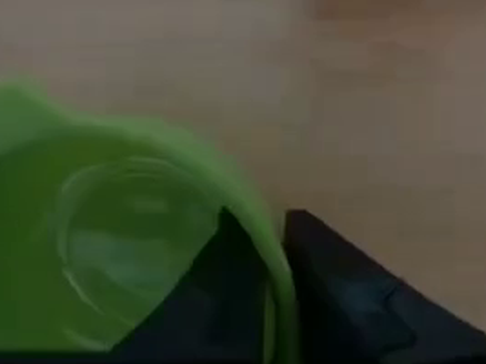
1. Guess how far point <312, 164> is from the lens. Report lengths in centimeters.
approx. 11.7 centimeters
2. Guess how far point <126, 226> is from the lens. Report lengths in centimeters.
approx. 11.9 centimeters
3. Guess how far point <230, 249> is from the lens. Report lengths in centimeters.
approx. 8.5 centimeters
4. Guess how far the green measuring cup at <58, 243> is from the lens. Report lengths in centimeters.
approx. 12.0 centimeters
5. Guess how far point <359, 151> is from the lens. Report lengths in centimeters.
approx. 11.5 centimeters
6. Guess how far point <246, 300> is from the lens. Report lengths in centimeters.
approx. 7.0 centimeters
